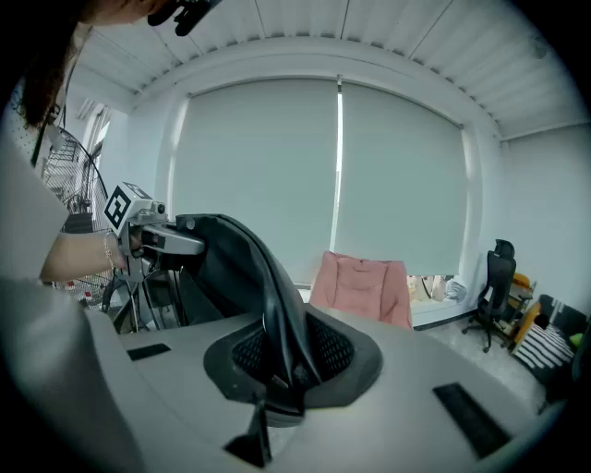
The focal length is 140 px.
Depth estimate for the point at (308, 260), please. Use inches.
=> 47.9
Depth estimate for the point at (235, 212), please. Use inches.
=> 46.2
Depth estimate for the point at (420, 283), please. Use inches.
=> 46.2
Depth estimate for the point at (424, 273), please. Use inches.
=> 46.4
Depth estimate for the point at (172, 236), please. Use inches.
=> 6.3
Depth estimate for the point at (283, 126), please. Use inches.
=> 40.6
